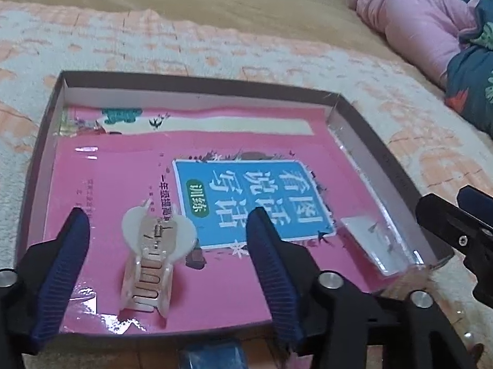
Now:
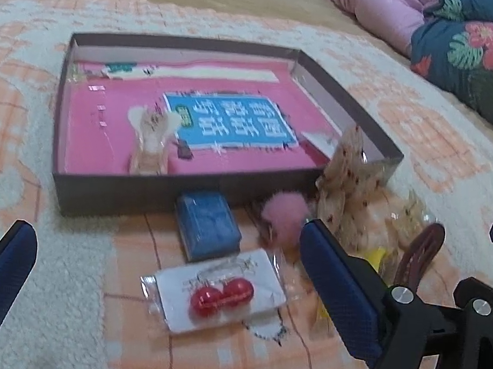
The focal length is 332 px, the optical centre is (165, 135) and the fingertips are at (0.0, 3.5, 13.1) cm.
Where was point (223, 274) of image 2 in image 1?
out of view
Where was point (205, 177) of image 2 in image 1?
[216, 332]
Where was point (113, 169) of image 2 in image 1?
[99, 290]
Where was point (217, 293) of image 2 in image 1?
out of view
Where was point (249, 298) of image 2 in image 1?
out of view
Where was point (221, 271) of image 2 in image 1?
out of view
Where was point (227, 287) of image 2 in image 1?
out of view
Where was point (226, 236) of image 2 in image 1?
out of view
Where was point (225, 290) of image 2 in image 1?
out of view
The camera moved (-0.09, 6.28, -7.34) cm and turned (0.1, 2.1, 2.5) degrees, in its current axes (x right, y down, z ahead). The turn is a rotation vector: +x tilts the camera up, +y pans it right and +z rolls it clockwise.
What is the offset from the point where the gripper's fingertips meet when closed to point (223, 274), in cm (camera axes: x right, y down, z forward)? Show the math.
Same point in image 1: out of view, so can't triangulate
Depth by eye ≈ 17.2 cm
Right of the camera ≈ 3.3 cm
Down from the camera ≈ 7.8 cm
Offset = (right, down, depth) − fingertips = (3.3, 7.8, 17.2) − (0.0, 3.5, 13.1) = (3.3, 4.3, 4.1) cm
Would closing now pinch that exact spot? no
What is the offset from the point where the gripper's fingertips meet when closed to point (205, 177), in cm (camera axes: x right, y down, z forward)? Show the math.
Same point in image 1: (216, 332)
Lens distortion: too large to triangulate
Depth by eye ≈ 20.4 cm
Right of the camera = (x − centre x) × depth ÷ focal length = (205 − 165) × 20.4 ÷ 332 = 2.5 cm
Down from the camera = (y − centre y) × depth ÷ focal length = (177 − 135) × 20.4 ÷ 332 = 2.6 cm
Offset = (right, down, depth) − fingertips = (2.5, 2.6, 20.4) − (0.0, 3.5, 13.1) = (2.5, -0.9, 7.3) cm
Would closing now pinch that exact spot? no
